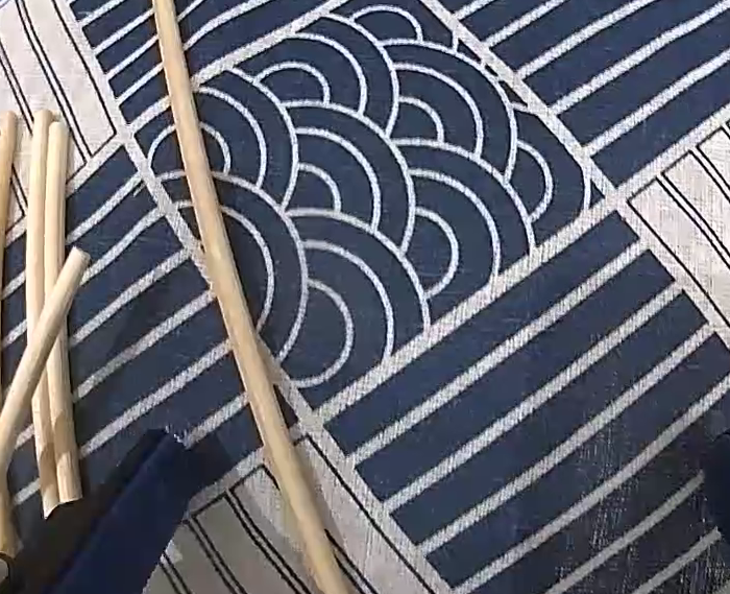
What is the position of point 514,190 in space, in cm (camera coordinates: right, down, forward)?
(3.0, -2.1, 12.4)

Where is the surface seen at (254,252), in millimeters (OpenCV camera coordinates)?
(-22, -9, 128)

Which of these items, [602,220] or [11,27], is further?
[11,27]

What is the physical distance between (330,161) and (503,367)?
0.178 feet

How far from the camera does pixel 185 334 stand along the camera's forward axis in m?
0.127

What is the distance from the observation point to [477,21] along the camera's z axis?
0.133 m

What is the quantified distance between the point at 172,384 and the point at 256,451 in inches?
0.86

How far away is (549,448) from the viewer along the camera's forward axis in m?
0.113

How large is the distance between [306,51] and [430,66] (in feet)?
0.093

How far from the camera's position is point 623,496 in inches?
4.30

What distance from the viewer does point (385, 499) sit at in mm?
115

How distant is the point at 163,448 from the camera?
106 millimetres

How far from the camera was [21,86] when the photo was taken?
14.6cm

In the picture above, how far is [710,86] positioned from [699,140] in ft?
0.049

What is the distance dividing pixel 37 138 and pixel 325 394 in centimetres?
9.4

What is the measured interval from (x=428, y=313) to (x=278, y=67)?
0.064 m

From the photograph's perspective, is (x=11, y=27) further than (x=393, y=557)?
Yes

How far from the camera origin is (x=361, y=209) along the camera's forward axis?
127 millimetres

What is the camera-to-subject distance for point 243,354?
119 mm

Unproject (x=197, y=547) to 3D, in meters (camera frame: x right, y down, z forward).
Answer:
(-0.034, 0.049, 0.118)

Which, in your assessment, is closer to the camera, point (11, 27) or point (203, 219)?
point (203, 219)
